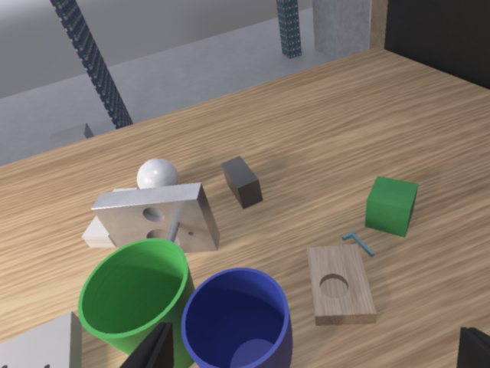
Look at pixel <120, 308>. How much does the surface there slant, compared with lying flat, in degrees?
82

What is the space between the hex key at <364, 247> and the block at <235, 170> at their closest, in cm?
11.3

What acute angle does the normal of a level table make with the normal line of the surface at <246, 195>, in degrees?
90

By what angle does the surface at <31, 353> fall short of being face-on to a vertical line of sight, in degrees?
0

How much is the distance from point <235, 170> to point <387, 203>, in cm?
18.5

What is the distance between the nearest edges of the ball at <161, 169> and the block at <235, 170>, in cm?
6.3

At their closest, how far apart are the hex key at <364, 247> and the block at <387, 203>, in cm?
1.6

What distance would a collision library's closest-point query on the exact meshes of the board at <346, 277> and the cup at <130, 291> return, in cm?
9.6

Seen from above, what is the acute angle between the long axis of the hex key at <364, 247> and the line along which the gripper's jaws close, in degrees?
65

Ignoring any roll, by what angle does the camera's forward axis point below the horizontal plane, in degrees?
39

